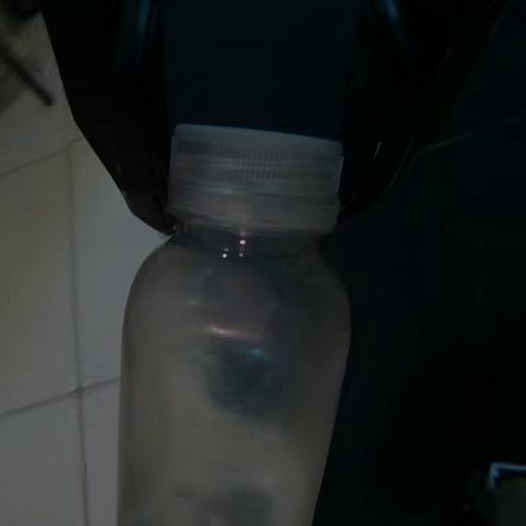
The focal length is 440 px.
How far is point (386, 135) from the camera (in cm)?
7.1
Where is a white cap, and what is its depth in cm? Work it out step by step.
Location: (236, 178)
Edge pixels: (169, 173), (338, 186)
Size in pixels = sqrt((338 - 169)^2 + (186 - 173)^2) = 169 px
True size ≈ 3.1 cm
Depth = focal length * true size / size in pixels = 440 * 3.1 / 169 = 8.1 cm
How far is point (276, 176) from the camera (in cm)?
7.6
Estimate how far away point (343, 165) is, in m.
0.082
